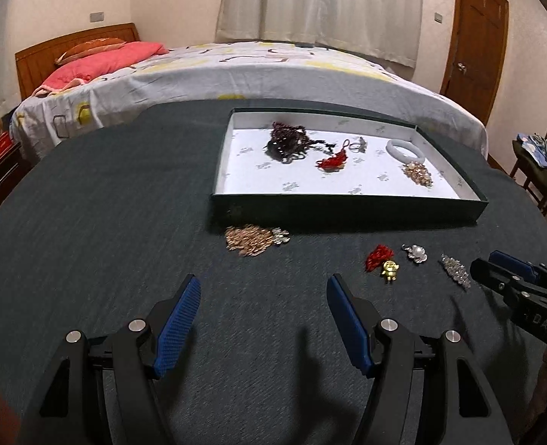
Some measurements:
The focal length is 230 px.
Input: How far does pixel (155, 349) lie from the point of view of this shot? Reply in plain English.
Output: I'd estimate 6.4 cm.
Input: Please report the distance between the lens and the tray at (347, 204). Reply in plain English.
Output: Depth: 19.0 cm.
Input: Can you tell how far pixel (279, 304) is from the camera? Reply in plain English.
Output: Approximately 15.5 cm.
